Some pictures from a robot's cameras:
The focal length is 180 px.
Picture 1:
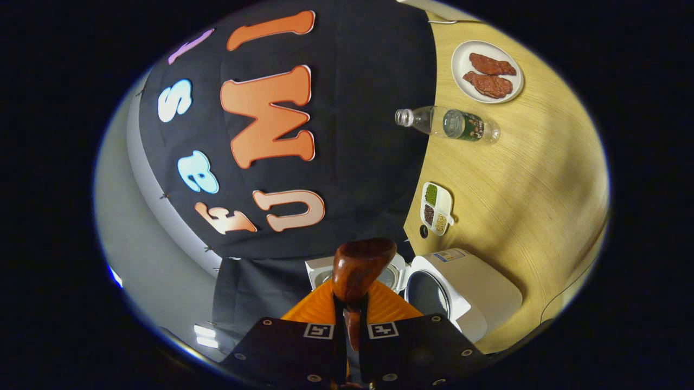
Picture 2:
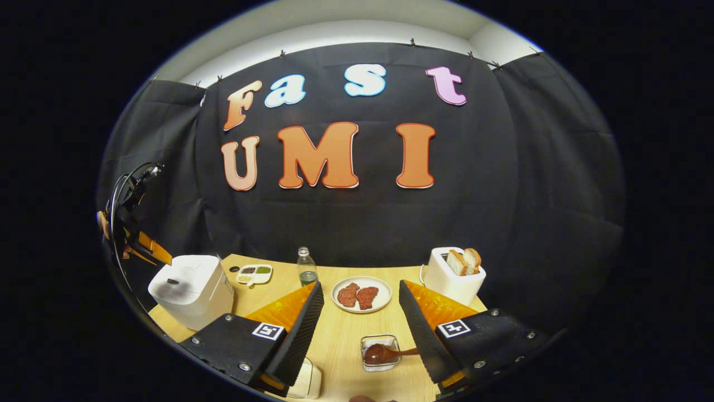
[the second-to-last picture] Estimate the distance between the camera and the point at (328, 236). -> 0.955 m
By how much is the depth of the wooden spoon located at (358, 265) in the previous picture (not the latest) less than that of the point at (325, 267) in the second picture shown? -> 0.671 m
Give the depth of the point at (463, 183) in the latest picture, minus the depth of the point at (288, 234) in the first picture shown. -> -0.204 m
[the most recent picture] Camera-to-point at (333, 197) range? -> 0.756 m
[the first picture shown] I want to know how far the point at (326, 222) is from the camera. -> 0.871 m
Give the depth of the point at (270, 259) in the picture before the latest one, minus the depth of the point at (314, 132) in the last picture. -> 0.369 m
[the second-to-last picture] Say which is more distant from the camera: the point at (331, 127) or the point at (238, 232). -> The point at (238, 232)
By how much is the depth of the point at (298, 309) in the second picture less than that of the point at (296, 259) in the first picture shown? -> 0.945 m
